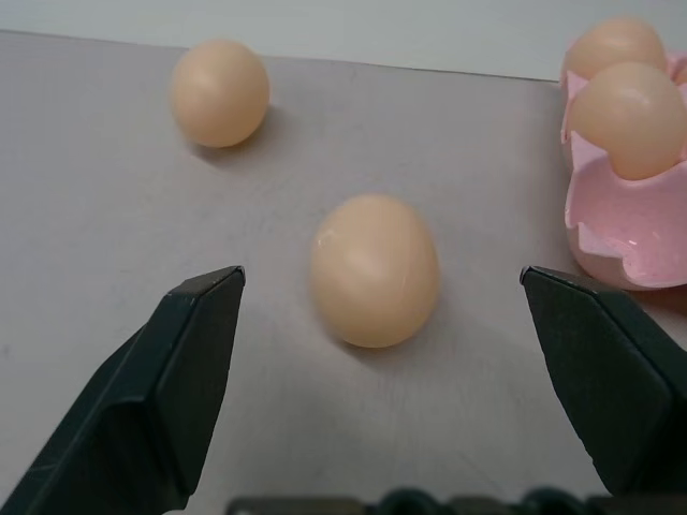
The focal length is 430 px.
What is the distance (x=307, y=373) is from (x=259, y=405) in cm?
1.6

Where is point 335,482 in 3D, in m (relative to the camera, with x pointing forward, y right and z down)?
(0.106, -0.002, 0.056)

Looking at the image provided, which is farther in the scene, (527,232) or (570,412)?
(527,232)

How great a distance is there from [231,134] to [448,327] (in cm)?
11.4

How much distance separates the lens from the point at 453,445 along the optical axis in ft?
0.374

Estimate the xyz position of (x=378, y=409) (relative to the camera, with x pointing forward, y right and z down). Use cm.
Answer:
(11.9, 1.0, 4.2)

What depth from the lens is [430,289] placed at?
11.7 cm

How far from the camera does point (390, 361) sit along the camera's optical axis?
0.128 meters

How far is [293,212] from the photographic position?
16.6 cm

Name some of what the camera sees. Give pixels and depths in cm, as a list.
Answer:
- pink moulded egg carton (632, 219): 15.2 cm

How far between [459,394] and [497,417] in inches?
0.47

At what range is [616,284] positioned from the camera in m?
0.143

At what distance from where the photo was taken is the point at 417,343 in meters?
0.132

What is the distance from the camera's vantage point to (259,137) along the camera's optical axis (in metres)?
0.194

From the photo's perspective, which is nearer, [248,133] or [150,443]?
[150,443]

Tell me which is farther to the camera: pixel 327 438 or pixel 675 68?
pixel 675 68

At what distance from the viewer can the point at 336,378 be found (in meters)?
0.124

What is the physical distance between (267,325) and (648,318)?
9.9 centimetres
